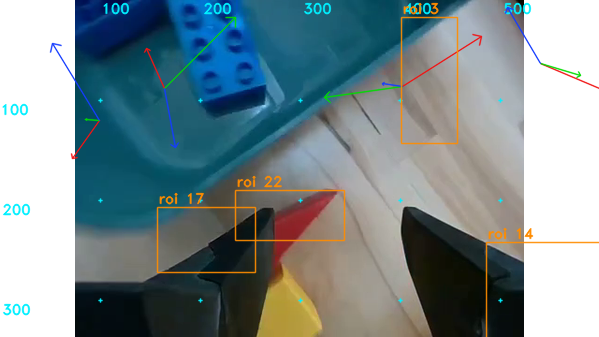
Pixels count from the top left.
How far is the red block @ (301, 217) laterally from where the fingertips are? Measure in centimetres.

Left 1.3 centimeters

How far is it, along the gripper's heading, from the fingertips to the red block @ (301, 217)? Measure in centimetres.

~2.3 centimeters

